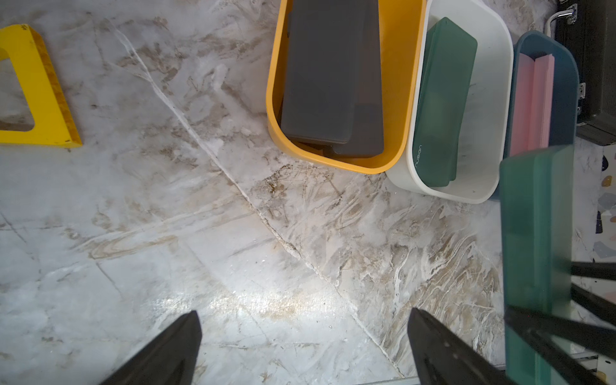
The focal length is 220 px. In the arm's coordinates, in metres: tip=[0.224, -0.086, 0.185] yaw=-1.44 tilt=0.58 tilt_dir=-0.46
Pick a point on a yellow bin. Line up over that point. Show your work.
Yellow bin: at (401, 13)
Going straight down, the gripper lands at: (254, 246)
Gap right in the picture ~ 0.180 m
Gap up in the picture ~ 0.274 m
Picture right, in the arm's axes = (cos(yaw), sin(yaw)) = (cos(-1.44), sin(-1.44)) = (0.130, -0.991)
Picture up, in the arm's axes = (-sin(yaw), cos(yaw)) = (0.991, 0.130)
Move = gap right * picture right + gap up * picture up = 0.180 * (0.130, -0.991) + 0.274 * (0.991, 0.130) = (0.295, -0.143) m
Target = tip + move = (0.224, -0.086) + (0.295, -0.143) = (0.519, -0.229) m
Length of the move = sqrt(0.295**2 + (-0.143)**2) = 0.328 m
Lined up already (within 0.02 m)? 0.328 >= 0.02, so no
